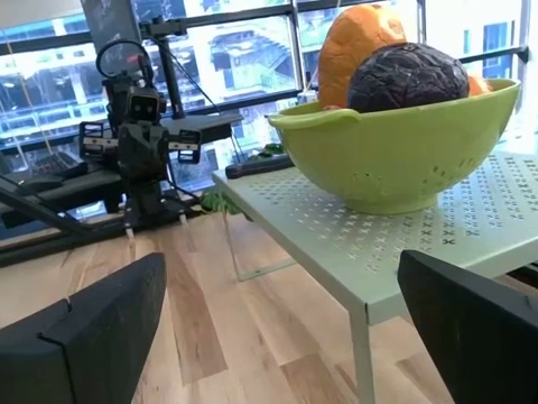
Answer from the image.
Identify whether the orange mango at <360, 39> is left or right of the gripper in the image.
Confirmed: right.
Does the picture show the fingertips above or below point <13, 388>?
In the picture, the fingertips are above point <13, 388>.
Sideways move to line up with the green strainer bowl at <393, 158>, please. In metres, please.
0.062 metres to the right.
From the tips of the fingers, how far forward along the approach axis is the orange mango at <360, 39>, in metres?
0.157 metres forward.
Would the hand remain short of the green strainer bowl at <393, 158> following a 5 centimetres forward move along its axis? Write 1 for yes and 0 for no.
1
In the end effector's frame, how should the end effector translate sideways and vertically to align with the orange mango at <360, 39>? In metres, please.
In the gripper's own frame, pointing the fingers straight at the orange mango at <360, 39> calls for a shift of 0.056 metres to the right and 0.072 metres up.
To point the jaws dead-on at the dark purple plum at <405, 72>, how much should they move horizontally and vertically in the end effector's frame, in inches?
The gripper should go 2.5 inches to the right and 2.1 inches up.
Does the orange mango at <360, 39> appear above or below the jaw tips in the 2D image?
In the 2D image, the orange mango at <360, 39> is above the jaw tips.
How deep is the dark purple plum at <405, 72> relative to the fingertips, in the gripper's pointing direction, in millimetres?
I'd say 91 millimetres.
